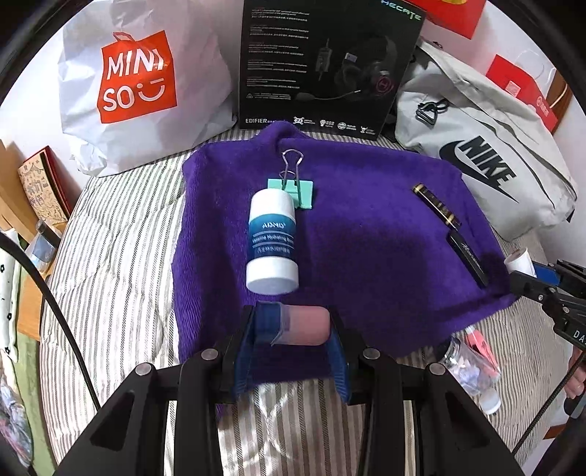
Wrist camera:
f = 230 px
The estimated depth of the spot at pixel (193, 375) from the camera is 65 millimetres.
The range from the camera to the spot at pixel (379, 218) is 217 millimetres.
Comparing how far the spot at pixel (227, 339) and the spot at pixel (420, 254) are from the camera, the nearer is the spot at pixel (227, 339).
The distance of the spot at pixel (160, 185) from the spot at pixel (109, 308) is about 145 millimetres.
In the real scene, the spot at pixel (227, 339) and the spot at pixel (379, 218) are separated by 190 millimetres, point to point.
